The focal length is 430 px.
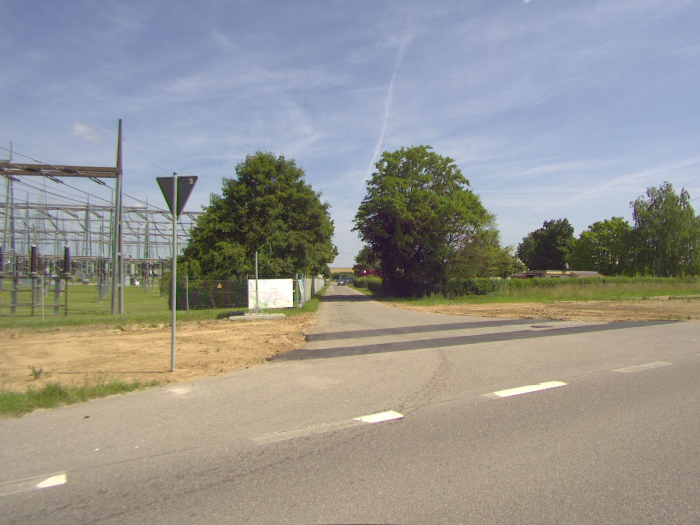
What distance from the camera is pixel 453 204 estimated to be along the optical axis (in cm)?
3556

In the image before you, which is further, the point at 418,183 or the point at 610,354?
the point at 418,183

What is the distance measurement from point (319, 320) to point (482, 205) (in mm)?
24832

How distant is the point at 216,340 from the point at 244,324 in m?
4.06

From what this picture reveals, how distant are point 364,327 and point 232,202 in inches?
1009

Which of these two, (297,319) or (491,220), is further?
(491,220)

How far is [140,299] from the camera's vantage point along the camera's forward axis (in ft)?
195

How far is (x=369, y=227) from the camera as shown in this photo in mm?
42060

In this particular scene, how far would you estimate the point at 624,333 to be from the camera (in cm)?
1144

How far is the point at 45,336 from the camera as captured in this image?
1339 cm

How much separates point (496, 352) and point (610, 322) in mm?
9085

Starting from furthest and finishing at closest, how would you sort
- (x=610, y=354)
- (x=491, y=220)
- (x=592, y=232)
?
1. (x=592, y=232)
2. (x=491, y=220)
3. (x=610, y=354)

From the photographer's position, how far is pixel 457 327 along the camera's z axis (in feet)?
46.9

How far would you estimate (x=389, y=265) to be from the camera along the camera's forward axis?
4083 cm

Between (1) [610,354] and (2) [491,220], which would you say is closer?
(1) [610,354]

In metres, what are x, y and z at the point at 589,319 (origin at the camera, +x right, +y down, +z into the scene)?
(9.35, 2.12, 16.56)

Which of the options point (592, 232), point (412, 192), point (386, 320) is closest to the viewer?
point (386, 320)

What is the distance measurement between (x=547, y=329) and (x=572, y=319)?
15.0ft

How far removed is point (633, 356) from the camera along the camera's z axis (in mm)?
7620

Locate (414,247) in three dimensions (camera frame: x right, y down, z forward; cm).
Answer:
(634, -143, 4223)

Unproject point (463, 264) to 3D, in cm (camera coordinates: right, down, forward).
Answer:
(1086, 17, 4085)

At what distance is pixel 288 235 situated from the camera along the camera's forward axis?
114 ft

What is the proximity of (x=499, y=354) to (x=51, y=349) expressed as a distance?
1010cm
